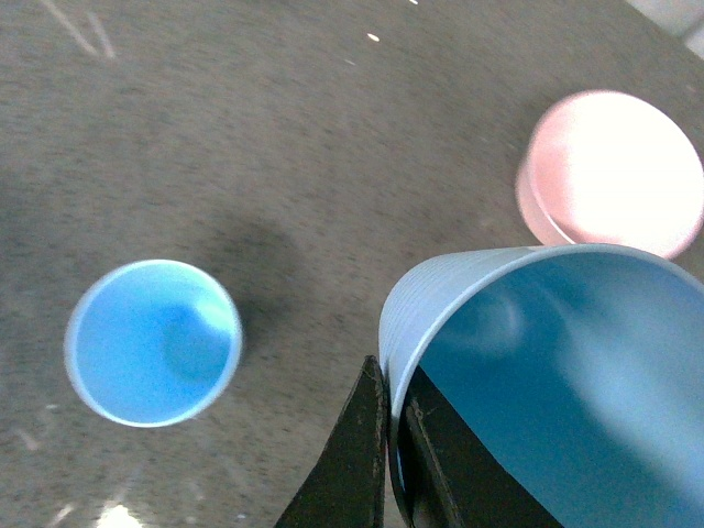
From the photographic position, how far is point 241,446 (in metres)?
0.267

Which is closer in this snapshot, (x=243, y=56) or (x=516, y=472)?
(x=516, y=472)

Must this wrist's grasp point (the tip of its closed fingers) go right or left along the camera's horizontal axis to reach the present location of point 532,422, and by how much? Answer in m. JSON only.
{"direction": "right", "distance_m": 0.053}

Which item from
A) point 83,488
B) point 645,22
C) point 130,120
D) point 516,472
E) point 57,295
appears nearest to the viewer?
point 516,472

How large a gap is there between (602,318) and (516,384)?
0.138 feet

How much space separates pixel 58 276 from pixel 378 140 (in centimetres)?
23.4

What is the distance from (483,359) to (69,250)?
263mm

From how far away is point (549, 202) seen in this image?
31.8 centimetres

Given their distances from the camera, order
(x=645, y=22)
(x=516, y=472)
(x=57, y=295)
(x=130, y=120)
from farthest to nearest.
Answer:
(x=645, y=22)
(x=130, y=120)
(x=57, y=295)
(x=516, y=472)

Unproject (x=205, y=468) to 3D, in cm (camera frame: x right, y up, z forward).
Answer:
(-8.9, -12.0, 26.2)

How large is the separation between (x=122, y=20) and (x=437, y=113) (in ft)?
0.799

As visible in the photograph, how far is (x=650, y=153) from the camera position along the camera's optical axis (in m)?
0.307

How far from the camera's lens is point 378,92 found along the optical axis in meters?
0.330

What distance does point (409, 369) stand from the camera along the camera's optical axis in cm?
8.0

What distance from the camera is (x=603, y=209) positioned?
0.322 m

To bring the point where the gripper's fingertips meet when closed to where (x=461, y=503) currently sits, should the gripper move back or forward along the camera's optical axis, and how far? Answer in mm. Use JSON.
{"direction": "back", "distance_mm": 40}

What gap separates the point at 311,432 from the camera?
272mm

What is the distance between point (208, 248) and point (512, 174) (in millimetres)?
225

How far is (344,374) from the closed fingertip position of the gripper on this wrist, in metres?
0.188

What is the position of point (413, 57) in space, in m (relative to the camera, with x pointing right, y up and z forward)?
(0.047, 0.165, 0.340)

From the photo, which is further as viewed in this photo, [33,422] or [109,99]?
[109,99]

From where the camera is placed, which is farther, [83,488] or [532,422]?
[83,488]

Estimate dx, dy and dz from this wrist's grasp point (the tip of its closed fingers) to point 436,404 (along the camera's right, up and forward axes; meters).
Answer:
(0.008, -0.002, -0.020)

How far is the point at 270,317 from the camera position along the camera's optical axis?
0.285 m

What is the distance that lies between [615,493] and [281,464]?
197 mm

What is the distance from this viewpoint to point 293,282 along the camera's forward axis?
11.48 inches

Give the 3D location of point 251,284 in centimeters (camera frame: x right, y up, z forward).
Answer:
(-6.6, -1.0, 28.9)
